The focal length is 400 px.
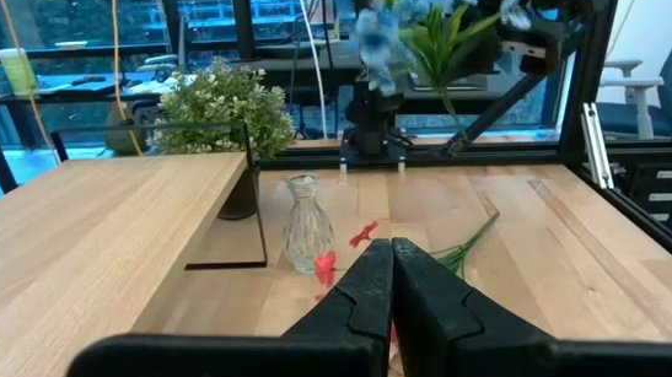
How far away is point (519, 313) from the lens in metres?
0.394

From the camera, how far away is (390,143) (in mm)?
765

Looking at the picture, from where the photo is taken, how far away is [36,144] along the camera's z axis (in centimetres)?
287.9

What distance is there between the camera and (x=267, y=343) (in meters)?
0.036

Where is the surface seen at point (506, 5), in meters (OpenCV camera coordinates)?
(0.176, -0.188, 0.403)

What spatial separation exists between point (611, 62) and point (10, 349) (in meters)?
2.583

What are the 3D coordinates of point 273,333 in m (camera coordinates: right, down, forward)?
(-0.062, 0.142, 0.391)

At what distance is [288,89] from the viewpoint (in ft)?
3.394

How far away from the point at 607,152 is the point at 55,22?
3411 mm

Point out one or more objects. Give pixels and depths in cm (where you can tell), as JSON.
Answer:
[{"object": "glass vase", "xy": [302, 220]}, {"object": "shelf", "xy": [92, 229], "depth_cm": 29.1}, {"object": "blue flower", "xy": [403, 19]}]

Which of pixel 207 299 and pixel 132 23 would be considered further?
pixel 132 23

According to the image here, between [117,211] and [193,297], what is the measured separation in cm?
16.9

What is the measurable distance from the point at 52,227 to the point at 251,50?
0.899 metres

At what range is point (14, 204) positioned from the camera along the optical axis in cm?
33.4

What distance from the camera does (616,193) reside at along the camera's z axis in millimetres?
602

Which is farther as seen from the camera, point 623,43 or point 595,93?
point 623,43

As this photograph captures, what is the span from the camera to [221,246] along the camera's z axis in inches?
21.04

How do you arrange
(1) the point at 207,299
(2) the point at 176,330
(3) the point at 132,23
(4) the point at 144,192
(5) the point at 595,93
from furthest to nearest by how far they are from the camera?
(3) the point at 132,23, (5) the point at 595,93, (1) the point at 207,299, (2) the point at 176,330, (4) the point at 144,192
